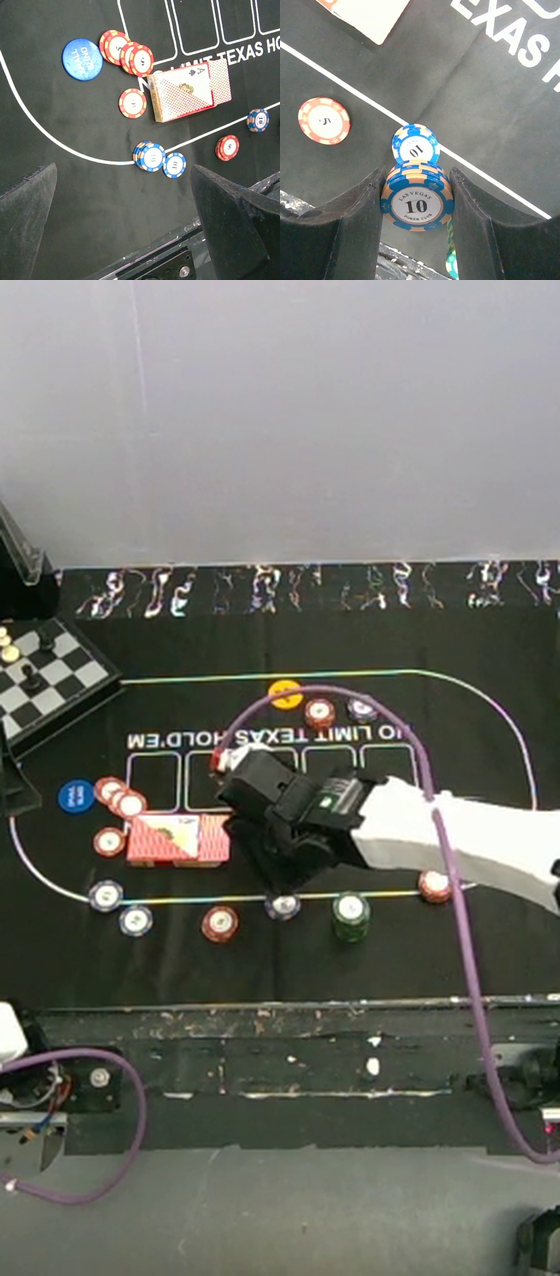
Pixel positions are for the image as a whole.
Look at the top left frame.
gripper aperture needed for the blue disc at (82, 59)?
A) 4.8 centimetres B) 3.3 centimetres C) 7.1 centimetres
A
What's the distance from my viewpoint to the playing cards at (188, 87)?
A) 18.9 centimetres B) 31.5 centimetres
B
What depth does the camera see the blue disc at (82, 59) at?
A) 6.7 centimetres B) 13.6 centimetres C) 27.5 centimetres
C
